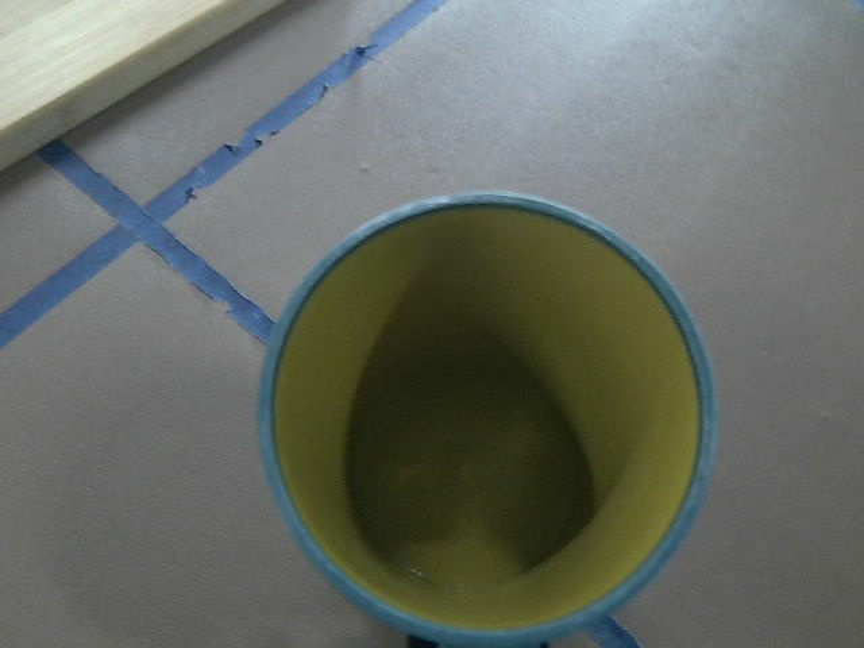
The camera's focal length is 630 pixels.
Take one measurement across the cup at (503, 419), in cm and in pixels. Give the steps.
True span ~ 8.7 cm
Edges: (259, 419), (716, 419)
Span in pixels = 716 - 259 = 457 px
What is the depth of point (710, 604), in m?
0.219
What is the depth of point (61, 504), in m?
0.190
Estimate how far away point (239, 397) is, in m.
0.214
